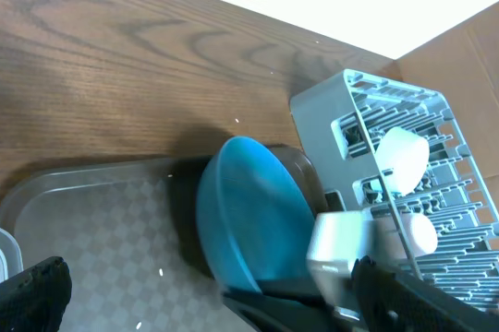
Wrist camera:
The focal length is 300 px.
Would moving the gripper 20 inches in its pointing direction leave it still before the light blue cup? no
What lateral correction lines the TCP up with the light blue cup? The lateral shift required before the jaws line up with the light blue cup is 2.0 inches to the right.
